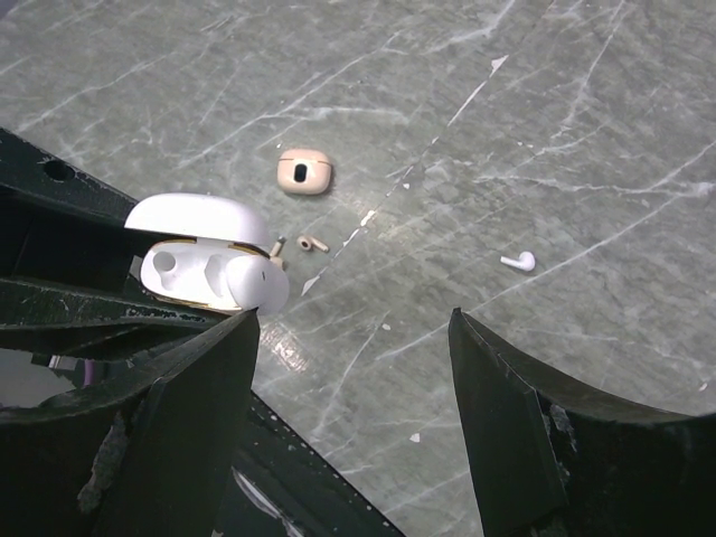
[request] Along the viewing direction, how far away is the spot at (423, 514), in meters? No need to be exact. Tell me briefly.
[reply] Seen from the camera, the spot at (423, 514) lies at a depth of 0.40 m.
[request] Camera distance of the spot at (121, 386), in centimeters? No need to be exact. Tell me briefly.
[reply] The spot at (121, 386) is at a depth of 8 cm.
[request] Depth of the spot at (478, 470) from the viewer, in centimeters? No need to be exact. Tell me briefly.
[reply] The z-distance from the camera to the spot at (478, 470) is 11 cm.
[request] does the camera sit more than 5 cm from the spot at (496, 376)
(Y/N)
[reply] Y
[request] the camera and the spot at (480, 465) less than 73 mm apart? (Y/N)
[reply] N
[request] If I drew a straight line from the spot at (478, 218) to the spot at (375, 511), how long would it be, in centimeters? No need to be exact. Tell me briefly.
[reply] The spot at (375, 511) lies at a distance from the spot at (478, 218) of about 29 cm.
